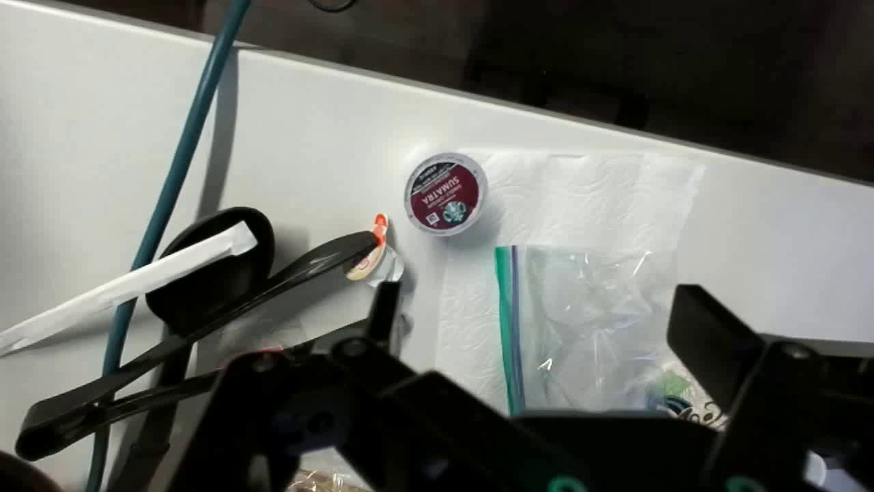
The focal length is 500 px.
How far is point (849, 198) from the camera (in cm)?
41.7
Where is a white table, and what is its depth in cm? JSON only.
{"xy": [307, 130], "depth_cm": 29.5}
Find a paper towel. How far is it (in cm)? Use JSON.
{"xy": [472, 328], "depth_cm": 38.7}
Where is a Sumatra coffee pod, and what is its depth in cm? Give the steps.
Position in the image: (444, 195)
Endpoints: (430, 233), (459, 153)
Apparent size = √((459 - 430)² + (233 - 153)²) = 85 px
Physical size ≈ 5.0 cm
Depth = focal length · physical size / apparent size = 500 · 5.0 / 85 = 29.4 cm
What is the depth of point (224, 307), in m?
0.302
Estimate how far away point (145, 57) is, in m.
0.260
